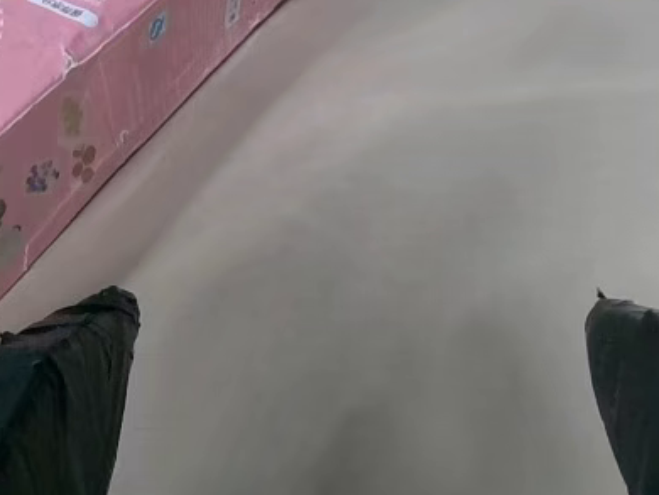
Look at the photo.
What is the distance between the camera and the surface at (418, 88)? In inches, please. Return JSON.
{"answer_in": 8.5}
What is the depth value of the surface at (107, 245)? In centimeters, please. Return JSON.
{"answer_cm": 17.5}
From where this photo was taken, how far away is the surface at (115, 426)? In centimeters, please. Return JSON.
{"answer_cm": 8.8}
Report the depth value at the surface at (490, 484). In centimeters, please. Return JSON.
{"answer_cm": 12.3}
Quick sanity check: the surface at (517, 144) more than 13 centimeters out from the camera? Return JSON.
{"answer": true}
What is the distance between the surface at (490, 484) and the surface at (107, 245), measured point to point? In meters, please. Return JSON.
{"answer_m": 0.112}
